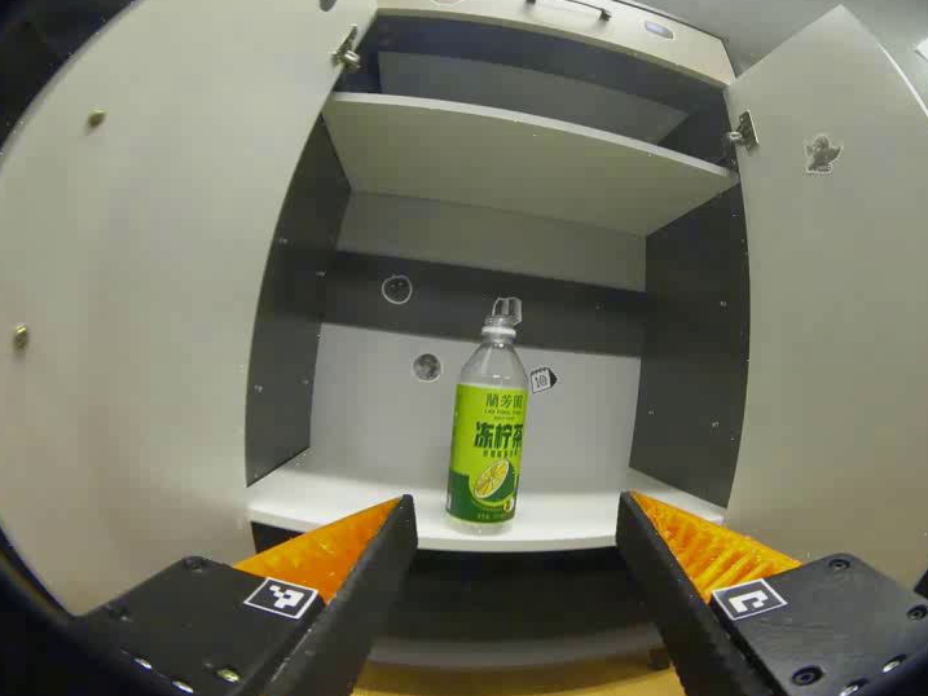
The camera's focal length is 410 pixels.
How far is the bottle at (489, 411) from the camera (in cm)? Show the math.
Actual size ≈ 5.8 cm
Edges: (453, 408), (527, 415)
Apparent size = √((527 - 453)² + (415 - 408)²) = 74 px
Distance from the camera = focal length × actual size / apparent size = 410 × 5.8 / 74 = 32.1 cm
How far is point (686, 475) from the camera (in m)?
0.45
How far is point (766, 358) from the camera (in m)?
0.34
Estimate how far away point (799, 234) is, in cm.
30.9
